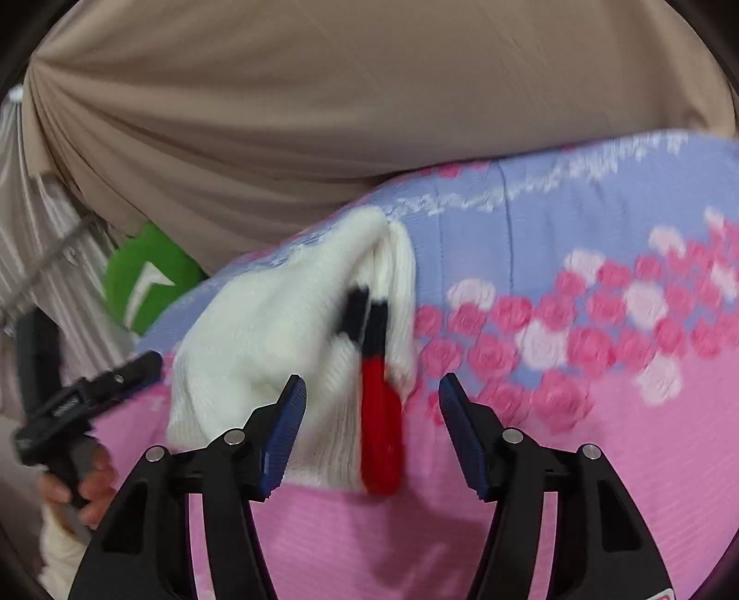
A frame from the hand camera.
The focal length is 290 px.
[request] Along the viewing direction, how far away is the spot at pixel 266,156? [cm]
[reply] 38.4 cm.
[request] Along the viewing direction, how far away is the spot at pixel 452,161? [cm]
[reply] 35.3 cm.
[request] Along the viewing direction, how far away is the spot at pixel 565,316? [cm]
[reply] 16.5 cm.
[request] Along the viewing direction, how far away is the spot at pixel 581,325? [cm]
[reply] 15.4 cm.
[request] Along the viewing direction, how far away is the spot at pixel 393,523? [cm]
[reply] 13.4 cm.
